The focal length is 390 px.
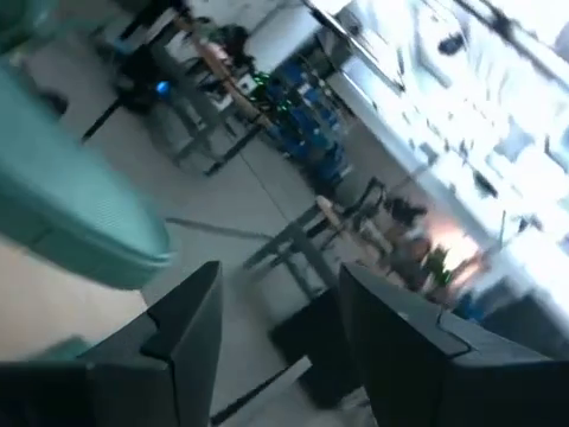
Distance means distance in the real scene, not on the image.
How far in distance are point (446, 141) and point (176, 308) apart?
176.51 inches

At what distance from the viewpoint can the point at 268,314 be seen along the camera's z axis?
2858 mm

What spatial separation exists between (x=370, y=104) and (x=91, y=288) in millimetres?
4357

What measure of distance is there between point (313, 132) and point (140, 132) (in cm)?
202.3

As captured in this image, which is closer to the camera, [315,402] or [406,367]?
[406,367]

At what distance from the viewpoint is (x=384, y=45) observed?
4.32m

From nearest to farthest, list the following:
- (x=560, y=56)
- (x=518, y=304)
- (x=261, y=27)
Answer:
(x=560, y=56), (x=518, y=304), (x=261, y=27)

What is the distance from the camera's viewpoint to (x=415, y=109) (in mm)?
4244

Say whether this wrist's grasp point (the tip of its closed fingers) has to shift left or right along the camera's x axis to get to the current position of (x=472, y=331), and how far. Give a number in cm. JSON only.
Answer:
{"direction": "right", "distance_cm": 3.2}

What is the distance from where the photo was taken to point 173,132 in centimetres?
365.0

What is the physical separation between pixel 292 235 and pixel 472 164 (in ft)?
7.20

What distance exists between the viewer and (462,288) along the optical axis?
137.22 inches

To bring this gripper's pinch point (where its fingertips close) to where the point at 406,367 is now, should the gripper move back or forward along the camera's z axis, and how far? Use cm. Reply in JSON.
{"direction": "back", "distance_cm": 3.3}

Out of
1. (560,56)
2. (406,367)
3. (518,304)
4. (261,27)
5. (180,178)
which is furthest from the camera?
(261,27)

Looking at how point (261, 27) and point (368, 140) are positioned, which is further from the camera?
point (368, 140)

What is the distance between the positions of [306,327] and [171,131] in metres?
2.25

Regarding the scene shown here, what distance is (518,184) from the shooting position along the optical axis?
12.990ft

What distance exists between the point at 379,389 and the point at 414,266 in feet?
11.19

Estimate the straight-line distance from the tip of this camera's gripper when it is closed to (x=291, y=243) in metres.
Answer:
3.16

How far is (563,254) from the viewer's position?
384.7 cm

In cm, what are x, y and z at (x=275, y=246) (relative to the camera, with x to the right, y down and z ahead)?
(-8.3, 27.0, 324.2)

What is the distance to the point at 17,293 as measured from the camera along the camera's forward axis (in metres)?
0.32

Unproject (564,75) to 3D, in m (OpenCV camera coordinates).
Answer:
(1.598, -0.791, 2.324)

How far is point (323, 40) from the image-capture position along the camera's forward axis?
4274 mm

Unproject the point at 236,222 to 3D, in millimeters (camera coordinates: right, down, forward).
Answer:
(-447, 80, 3529)

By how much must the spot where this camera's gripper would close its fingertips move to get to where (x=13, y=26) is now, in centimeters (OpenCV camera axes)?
(-30.1, -22.4, 28.9)

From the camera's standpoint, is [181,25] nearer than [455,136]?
Yes
